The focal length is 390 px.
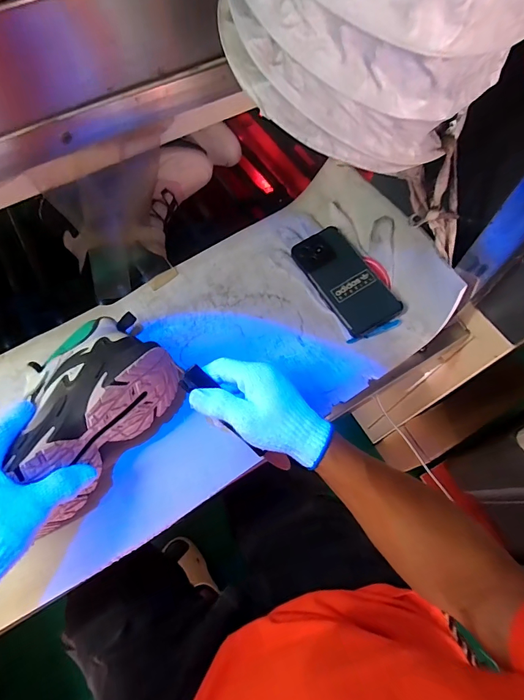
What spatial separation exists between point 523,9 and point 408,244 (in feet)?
1.062

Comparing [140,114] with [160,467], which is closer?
[140,114]

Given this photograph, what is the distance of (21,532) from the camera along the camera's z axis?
32.5 centimetres

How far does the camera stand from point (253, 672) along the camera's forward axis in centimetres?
40.8

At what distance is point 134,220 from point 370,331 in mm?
340

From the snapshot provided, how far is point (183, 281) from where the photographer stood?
0.559 metres

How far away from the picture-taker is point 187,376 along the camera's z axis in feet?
1.347

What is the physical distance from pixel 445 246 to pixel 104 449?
457mm

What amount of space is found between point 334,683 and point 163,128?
555mm

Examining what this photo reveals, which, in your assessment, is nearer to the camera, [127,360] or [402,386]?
[127,360]

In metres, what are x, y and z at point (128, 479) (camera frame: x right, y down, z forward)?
(-0.156, 0.152, 0.455)

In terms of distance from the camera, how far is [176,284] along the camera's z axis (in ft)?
1.829

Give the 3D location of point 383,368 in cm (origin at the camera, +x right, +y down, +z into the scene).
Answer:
(15.8, 2.4, 50.5)

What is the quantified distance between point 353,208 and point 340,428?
725 mm

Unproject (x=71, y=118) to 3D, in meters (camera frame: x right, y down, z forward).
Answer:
(-0.166, -0.202, 0.339)

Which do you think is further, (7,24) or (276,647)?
(7,24)

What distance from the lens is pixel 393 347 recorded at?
507mm

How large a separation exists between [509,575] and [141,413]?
1.299 feet

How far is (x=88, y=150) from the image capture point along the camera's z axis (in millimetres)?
368

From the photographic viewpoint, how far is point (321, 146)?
306 millimetres

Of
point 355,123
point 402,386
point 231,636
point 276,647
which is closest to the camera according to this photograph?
point 355,123

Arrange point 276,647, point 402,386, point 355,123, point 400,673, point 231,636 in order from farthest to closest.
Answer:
point 402,386 → point 231,636 → point 276,647 → point 400,673 → point 355,123

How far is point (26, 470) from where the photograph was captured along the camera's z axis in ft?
1.157
